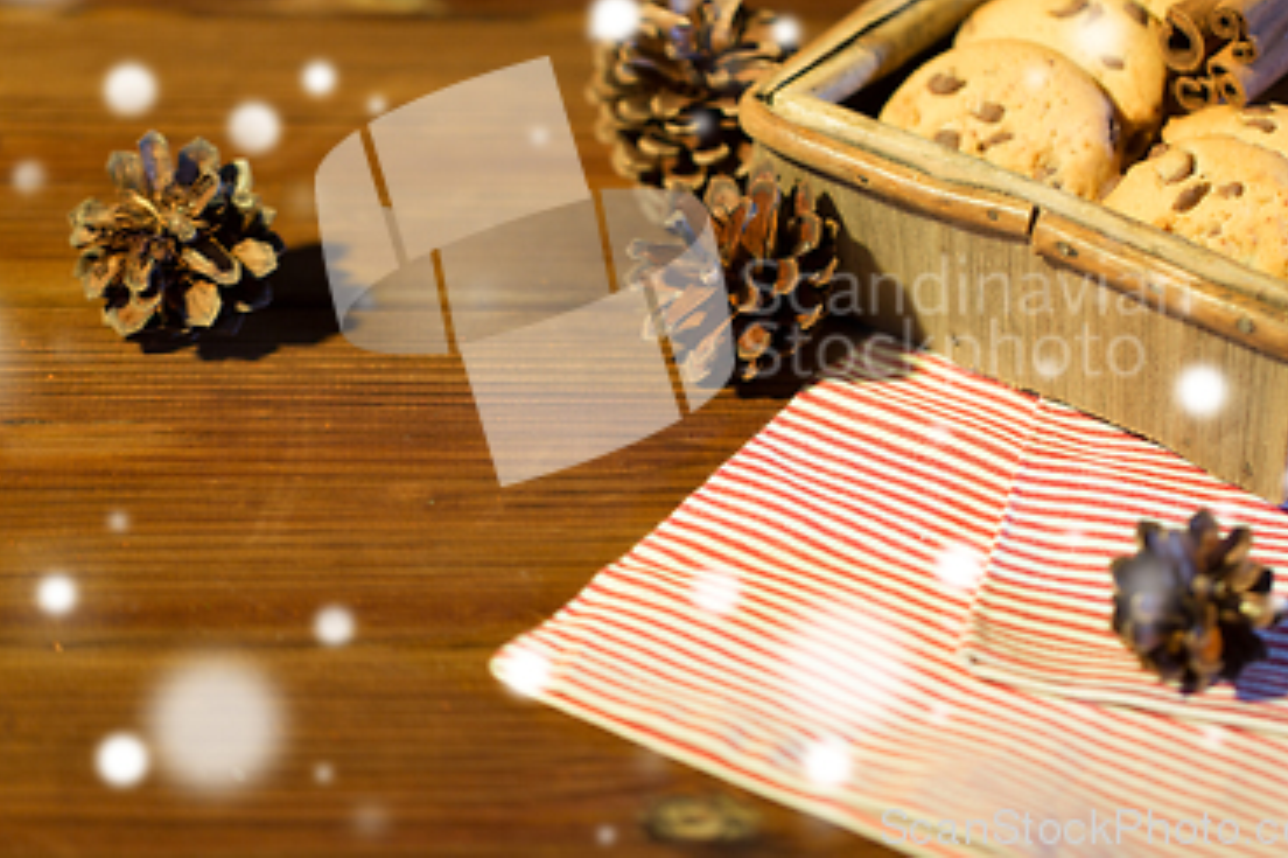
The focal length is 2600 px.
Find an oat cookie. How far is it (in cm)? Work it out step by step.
Pixel: (1016, 113)
Opposite edges: (901, 85), (1118, 148)
Span in pixels = √((1118 − 901)² + (148 − 85)²) = 226 px
Real span ≈ 5.9 cm
Depth = focal length × real span ÷ span in pixels = 2600 × 5.9 ÷ 226 = 67.9 cm
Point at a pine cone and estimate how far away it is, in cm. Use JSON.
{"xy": [684, 85], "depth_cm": 73.0}
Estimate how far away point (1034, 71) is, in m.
0.676
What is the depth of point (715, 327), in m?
0.686
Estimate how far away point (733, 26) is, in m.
0.732
